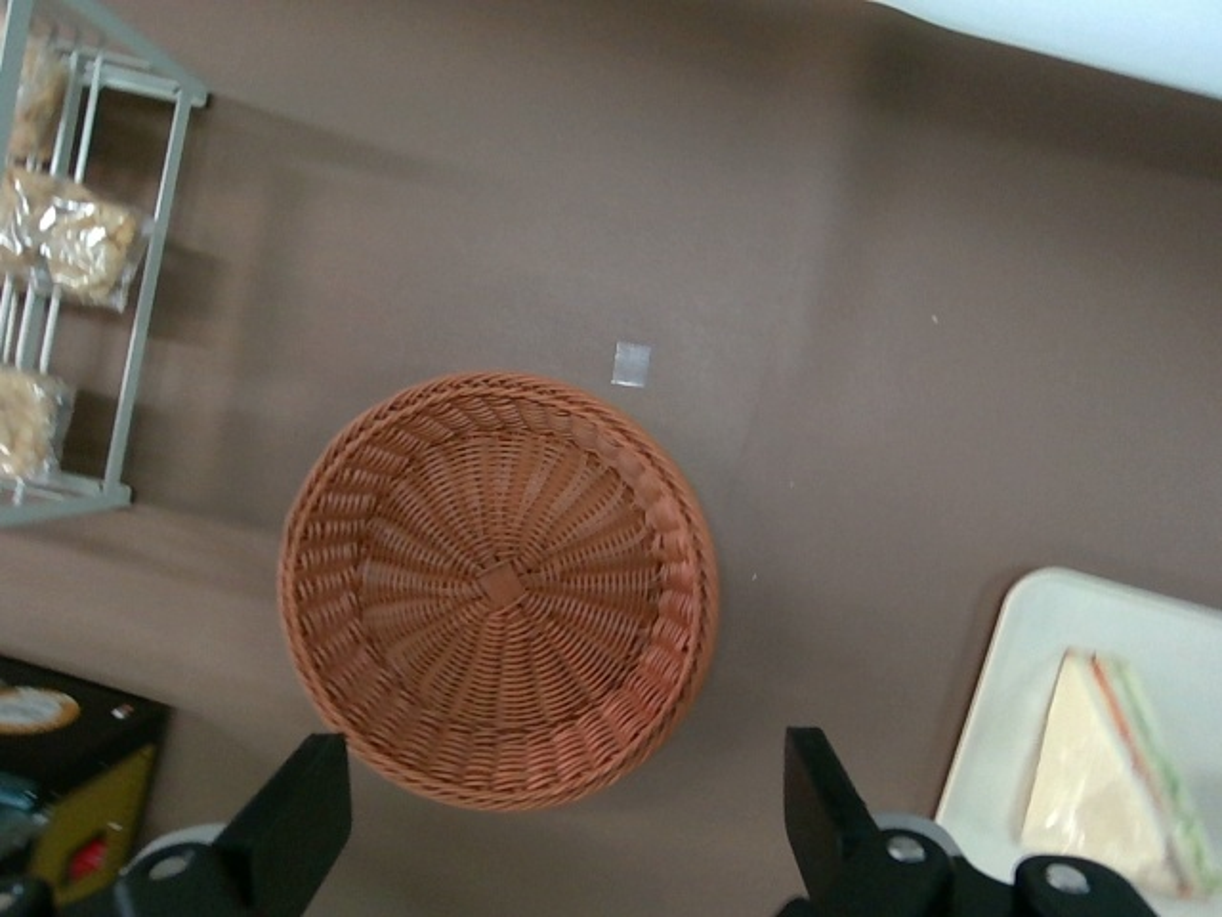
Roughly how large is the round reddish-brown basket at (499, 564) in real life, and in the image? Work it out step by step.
Physical span ≈ 29.2 cm
Opposite edges: (279, 592), (716, 592)
Apparent span = 716 - 279 = 437 px
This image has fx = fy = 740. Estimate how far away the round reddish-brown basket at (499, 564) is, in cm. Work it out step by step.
Distance from the camera = focal length · physical span / apparent span = 740 · 29.2 / 437 = 49.4 cm
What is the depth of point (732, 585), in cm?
53.7
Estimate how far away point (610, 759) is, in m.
0.494
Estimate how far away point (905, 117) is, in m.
0.518
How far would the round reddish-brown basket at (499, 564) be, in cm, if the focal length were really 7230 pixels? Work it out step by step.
Distance from the camera = focal length · physical span / apparent span = 7230 · 29.2 / 437 = 483.1 cm
